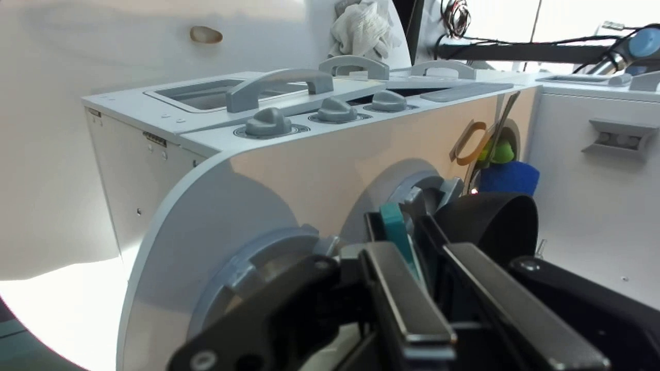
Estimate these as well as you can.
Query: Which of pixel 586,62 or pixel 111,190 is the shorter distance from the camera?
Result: Pixel 111,190
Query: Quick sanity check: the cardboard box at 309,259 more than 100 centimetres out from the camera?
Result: No cardboard box in this image
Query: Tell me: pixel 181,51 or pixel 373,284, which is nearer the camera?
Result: Pixel 373,284
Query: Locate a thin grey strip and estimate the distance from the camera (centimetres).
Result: 501,126, 45.7 centimetres
